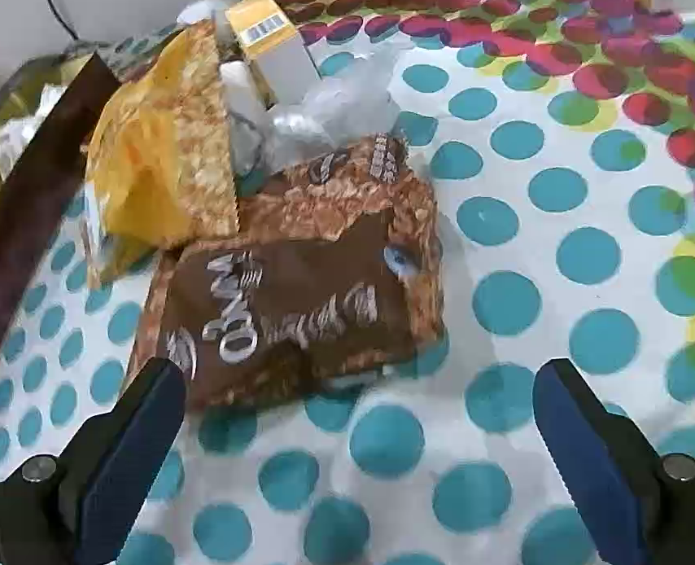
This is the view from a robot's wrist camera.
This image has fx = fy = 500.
What's the depth to the point at <153, 201>?
212 millimetres
what depth is the point at <39, 245> at
304 millimetres
Along the viewing direction, how far away is the point at <521, 159>?
201 millimetres
Is the point at <255, 381> less than 100 millimetres out from the lens?
no
Is the point at <632, 249> nearer the camera than the point at <45, 154>, or is it the reverse?
the point at <632, 249>
Find the depth of the point at <399, 8>.
296 millimetres
How far is it from the point at <521, 159> over to the point at <153, 201>?
164 millimetres
